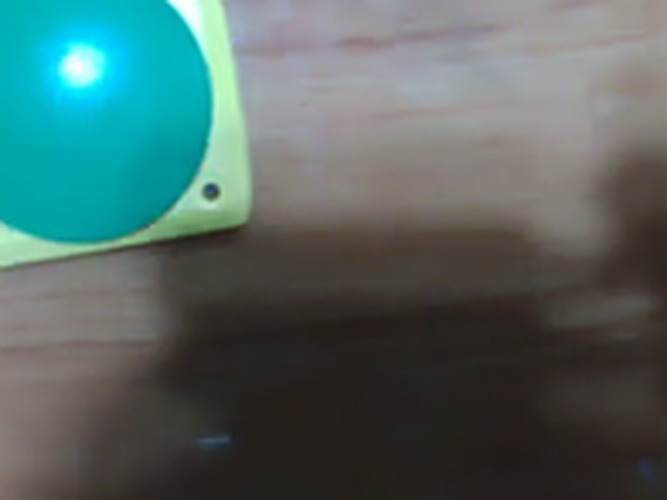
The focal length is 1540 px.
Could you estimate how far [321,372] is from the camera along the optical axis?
1.425 feet

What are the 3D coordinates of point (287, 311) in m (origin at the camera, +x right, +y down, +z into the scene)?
(-0.013, 0.017, 0.430)

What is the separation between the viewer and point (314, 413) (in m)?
0.436

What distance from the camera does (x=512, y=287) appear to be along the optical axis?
0.435 metres

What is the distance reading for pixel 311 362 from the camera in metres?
0.433

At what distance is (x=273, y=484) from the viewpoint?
1.440 feet

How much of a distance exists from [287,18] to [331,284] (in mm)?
74

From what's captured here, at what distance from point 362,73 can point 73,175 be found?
0.117 metres

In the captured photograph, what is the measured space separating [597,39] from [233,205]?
0.128 metres

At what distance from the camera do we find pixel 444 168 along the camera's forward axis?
16.82 inches

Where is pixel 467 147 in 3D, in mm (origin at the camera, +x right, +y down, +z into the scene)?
(37, -28, 427)

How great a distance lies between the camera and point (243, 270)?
427mm

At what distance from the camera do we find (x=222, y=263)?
42.6 cm

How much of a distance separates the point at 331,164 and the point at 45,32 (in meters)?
0.121

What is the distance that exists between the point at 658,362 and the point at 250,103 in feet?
0.447

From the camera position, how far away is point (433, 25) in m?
0.420

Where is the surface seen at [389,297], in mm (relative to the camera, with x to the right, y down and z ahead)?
(16, 13, 432)
